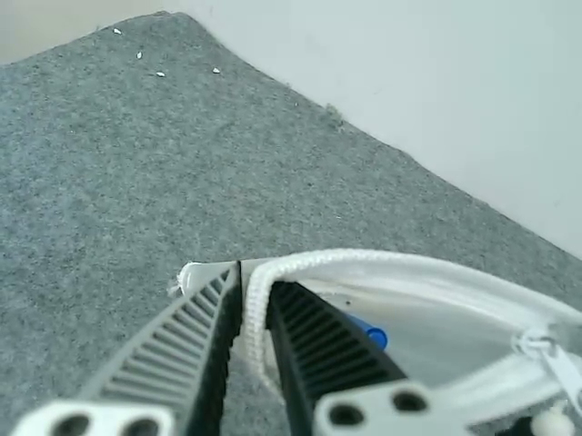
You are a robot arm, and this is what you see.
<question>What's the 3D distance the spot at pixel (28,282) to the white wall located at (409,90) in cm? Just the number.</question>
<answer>36.5</answer>
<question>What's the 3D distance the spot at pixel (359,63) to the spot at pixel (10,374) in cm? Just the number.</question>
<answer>39.0</answer>
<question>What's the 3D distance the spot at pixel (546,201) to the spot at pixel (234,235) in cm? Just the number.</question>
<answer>30.0</answer>
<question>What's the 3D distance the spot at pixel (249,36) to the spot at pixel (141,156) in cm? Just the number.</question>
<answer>20.6</answer>
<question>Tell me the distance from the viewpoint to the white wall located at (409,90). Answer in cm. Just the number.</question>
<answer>40.9</answer>
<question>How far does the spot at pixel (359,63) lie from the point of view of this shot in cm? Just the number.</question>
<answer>42.2</answer>
